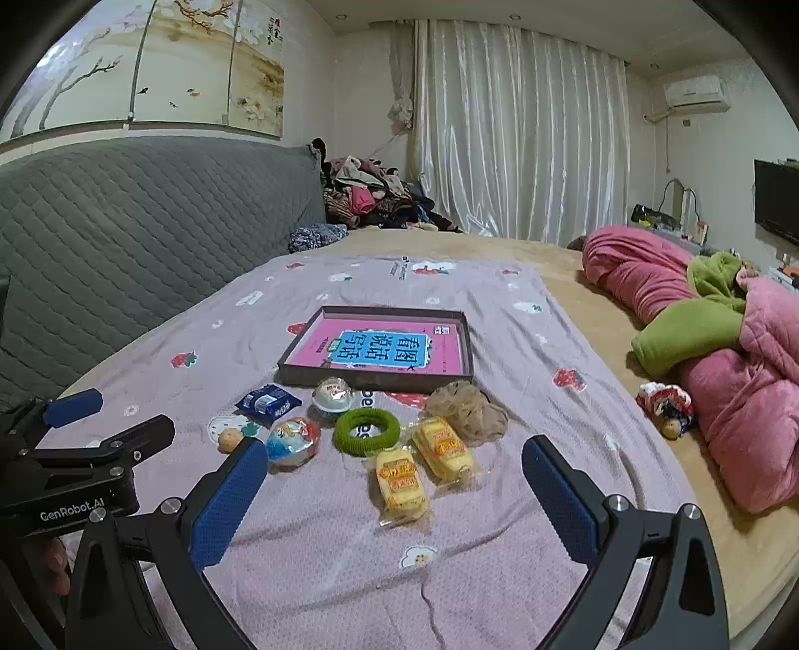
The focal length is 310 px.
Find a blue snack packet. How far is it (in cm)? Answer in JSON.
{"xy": [268, 403], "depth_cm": 38.0}
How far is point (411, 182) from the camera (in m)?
2.50
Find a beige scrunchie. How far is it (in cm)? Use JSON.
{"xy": [467, 410], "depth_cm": 34.6}
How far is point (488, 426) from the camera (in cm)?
34.6
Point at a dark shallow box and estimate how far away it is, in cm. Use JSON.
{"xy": [295, 373], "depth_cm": 46.1}
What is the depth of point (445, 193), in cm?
240.5
